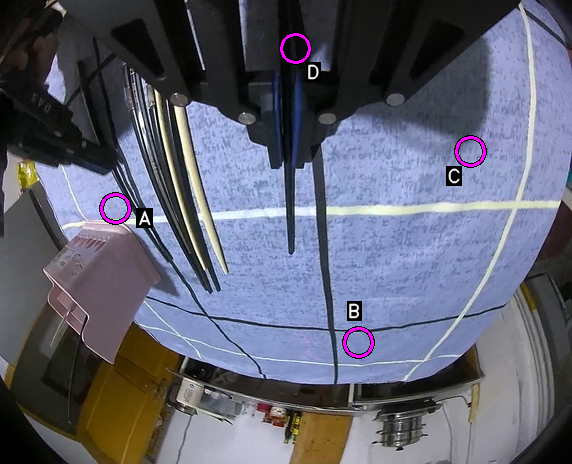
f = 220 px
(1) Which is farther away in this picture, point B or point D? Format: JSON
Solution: {"estimate": "point B"}
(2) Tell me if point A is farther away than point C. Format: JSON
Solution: {"estimate": true}
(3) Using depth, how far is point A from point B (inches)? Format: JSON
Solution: {"estimate_in": 13.2}
